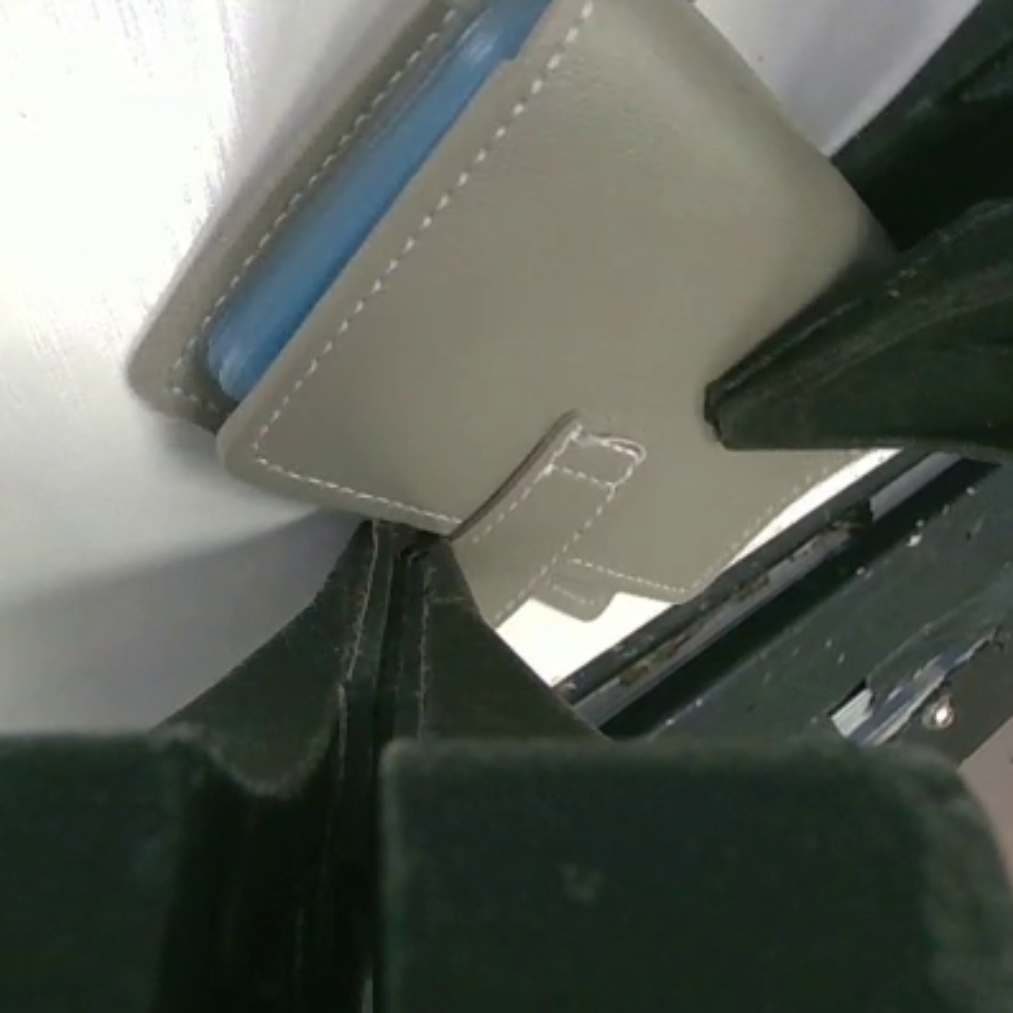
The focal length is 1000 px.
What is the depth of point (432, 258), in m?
0.11
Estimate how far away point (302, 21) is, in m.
0.12
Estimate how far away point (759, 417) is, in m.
0.14
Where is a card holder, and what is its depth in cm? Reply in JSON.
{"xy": [616, 218], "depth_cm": 11.6}
